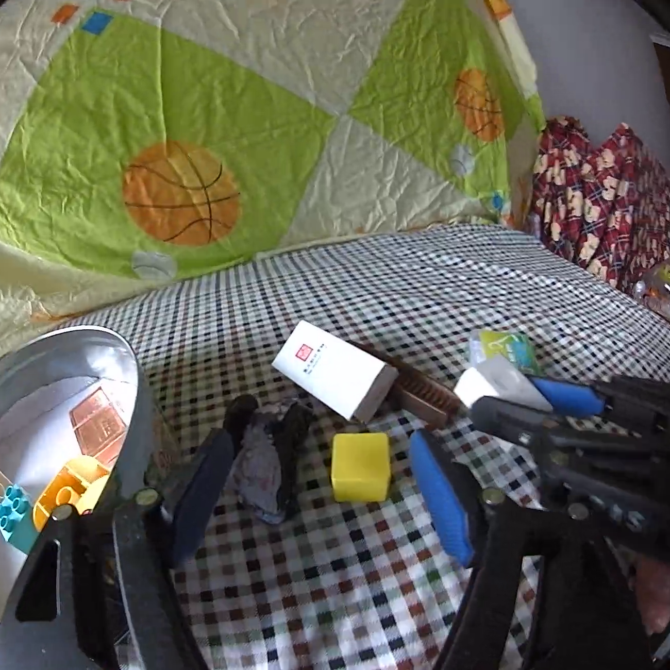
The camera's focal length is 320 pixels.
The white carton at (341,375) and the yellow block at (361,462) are 6.0 centimetres apart.
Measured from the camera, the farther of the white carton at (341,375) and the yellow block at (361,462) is the white carton.
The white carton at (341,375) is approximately 4.0 centimetres in width.
